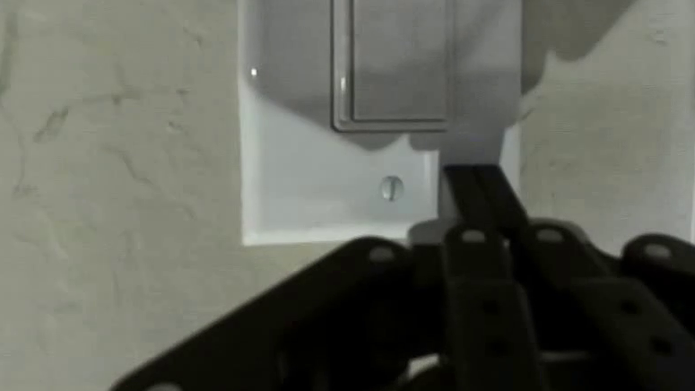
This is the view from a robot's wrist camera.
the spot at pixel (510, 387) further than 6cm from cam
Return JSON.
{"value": true}

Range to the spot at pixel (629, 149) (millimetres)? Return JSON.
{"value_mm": 203}

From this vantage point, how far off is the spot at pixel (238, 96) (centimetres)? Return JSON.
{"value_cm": 16.6}

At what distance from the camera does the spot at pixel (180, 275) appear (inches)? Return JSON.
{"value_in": 6.6}

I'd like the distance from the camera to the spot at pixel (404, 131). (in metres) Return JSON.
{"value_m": 0.177}

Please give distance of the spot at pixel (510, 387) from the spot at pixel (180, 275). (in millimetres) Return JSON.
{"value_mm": 108}

